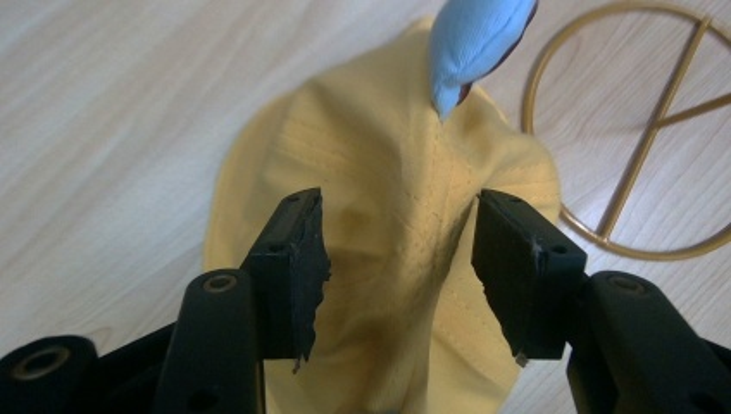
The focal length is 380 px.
Operator: how far is the surface at (50, 169) from the surface at (419, 19) in real life
Robot: 0.235 metres
Operator: Give me the depth of the surface at (499, 94).
Robot: 0.228 metres
Operator: How far back from the lens is the surface at (126, 307)?
Robot: 0.211 metres
Operator: How much distance separates the camera from the surface at (50, 169)?
Robot: 0.215 metres
Operator: nearer the camera? the surface at (521, 213) or the surface at (419, 19)
Robot: the surface at (521, 213)
Operator: What depth would a depth sensor at the camera report for the surface at (435, 221)?
Robot: 0.087 metres
Operator: Estimate the camera's range to the surface at (159, 75).
Robot: 0.221 metres
